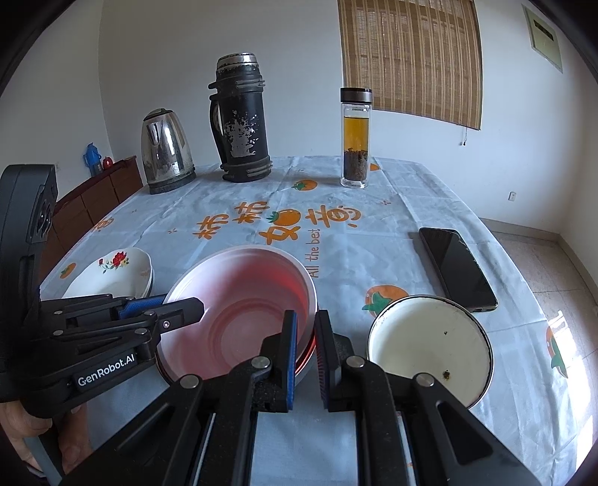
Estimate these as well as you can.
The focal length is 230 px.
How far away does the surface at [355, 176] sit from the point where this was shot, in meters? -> 0.468
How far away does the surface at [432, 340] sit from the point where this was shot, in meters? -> 0.180
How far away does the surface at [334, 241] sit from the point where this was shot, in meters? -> 0.322
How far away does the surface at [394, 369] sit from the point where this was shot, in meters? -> 0.173
